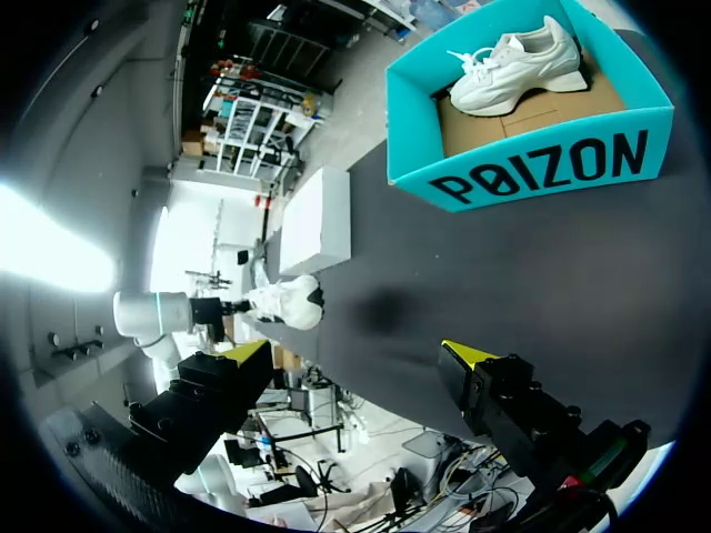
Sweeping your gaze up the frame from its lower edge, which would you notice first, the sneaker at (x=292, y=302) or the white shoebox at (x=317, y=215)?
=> the sneaker
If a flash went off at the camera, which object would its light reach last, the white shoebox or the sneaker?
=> the white shoebox
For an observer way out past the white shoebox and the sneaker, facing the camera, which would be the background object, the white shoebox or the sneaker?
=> the sneaker
